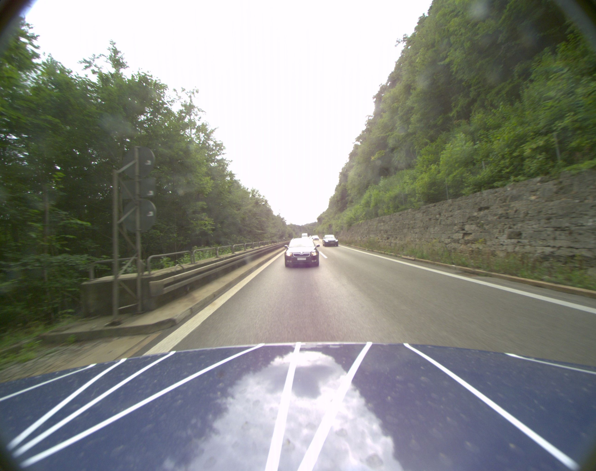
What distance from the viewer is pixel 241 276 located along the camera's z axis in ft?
27.6

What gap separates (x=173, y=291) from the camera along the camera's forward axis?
479 cm

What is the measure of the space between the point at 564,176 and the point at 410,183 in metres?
10.1

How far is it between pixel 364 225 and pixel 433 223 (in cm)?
1475

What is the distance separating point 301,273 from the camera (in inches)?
370

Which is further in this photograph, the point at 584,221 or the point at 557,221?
the point at 557,221

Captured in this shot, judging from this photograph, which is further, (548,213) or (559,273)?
(548,213)

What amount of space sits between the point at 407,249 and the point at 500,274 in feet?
18.6

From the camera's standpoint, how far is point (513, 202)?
7.60 meters

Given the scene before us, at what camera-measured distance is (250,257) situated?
473 inches

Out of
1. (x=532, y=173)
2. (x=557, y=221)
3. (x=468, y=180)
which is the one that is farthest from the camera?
(x=468, y=180)

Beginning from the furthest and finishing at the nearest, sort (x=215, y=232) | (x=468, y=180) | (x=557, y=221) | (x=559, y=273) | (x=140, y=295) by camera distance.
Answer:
(x=215, y=232)
(x=468, y=180)
(x=557, y=221)
(x=559, y=273)
(x=140, y=295)

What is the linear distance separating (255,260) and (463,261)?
420 inches

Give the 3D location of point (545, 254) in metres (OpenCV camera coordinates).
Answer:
(7.41, 0.49, 6.30)

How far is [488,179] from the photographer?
9.05 m

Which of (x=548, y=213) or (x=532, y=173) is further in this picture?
(x=532, y=173)

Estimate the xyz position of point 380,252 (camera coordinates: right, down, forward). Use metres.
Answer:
(6.53, 1.16, 16.71)

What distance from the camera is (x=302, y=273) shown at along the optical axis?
9355mm

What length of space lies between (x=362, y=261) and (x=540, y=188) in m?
7.84

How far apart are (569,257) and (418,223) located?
26.8 feet

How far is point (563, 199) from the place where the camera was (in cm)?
613

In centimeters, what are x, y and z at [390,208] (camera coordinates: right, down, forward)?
(877, -279, 2011)

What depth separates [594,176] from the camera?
219 inches
